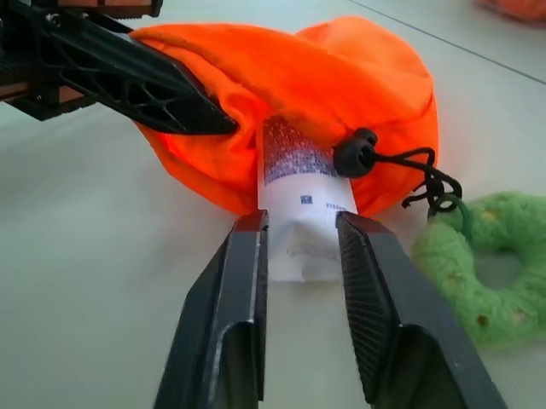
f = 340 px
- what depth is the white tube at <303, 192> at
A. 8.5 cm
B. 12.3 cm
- B. 12.3 cm
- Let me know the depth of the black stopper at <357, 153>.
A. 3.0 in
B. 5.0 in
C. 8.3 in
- B. 5.0 in
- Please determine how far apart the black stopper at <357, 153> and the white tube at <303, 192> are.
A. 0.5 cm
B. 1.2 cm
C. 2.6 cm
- C. 2.6 cm
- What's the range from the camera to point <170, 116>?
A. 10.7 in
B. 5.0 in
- B. 5.0 in
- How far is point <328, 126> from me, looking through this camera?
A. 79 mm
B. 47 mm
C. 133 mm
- C. 133 mm
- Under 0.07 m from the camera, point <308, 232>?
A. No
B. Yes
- A. No
